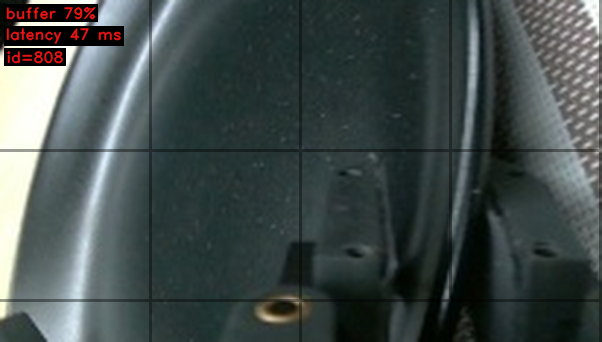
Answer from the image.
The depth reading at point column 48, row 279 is 23.4 cm.
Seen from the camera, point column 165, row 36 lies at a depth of 23.2 cm.
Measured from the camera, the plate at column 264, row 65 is 17.9 cm away.
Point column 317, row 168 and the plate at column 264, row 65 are 4.8 cm apart.
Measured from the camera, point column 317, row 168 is 14.3 cm away.
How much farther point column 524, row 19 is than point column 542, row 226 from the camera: 4.6 cm.
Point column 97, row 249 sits 23.2 cm from the camera.
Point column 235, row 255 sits 16.9 cm from the camera.
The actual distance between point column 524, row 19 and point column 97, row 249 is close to 17.1 cm.
